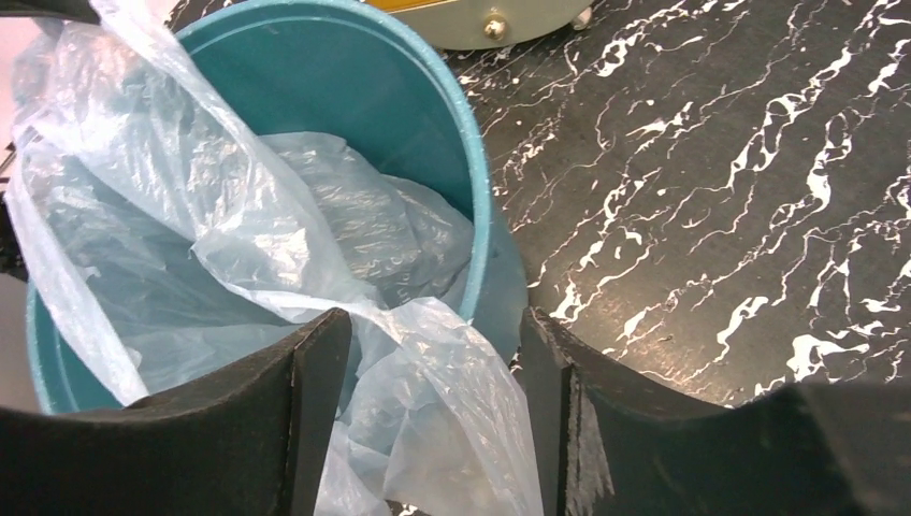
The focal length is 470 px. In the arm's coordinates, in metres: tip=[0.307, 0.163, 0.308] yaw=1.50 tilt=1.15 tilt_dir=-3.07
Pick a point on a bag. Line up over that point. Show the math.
Bag: pixel (451, 398)
Going straight down, the gripper lands at: (446, 323)
Gap right in the picture ≈ 0.002 m
Gap up in the picture ≈ -0.026 m
Picture right, in the arm's axes = (cos(yaw), sin(yaw)) = (cos(1.50), sin(1.50)) = (0.071, 0.997)
Picture up, in the arm's axes = (-sin(yaw), cos(yaw)) = (-0.997, 0.071)
Move = gap right · picture right + gap up · picture up = 0.002 · (0.071, 0.997) + (-0.026) · (-0.997, 0.071) = (0.026, 0.000) m
Target = tip + move = (0.307, 0.163) + (0.026, 0.000) = (0.333, 0.163) m
Distance to move = √(0.026² + 0.000²) = 0.026 m
Lined up already (within 0.02 m)? 0.026 ≥ 0.02, so no
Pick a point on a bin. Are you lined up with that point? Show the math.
Bin: pixel (355, 97)
Going straight down, the gripper lands at: (446, 323)
Gap right in the picture ≈ -0.082 m
Gap up in the picture ≈ 0.152 m
Picture right, in the arm's axes = (cos(yaw), sin(yaw)) = (cos(1.50), sin(1.50)) = (0.071, 0.997)
Picture up, in the arm's axes = (-sin(yaw), cos(yaw)) = (-0.997, 0.071)
Move = gap right · picture right + gap up · picture up = -0.082 · (0.071, 0.997) + 0.152 · (-0.997, 0.071) = (-0.157, -0.071) m
Target = tip + move = (0.307, 0.163) + (-0.157, -0.071) = (0.150, 0.092) m
Distance to move = √((-0.157)² + (-0.071)²) = 0.172 m
Lined up (within 0.02 m)? 0.172 ≥ 0.02, so no
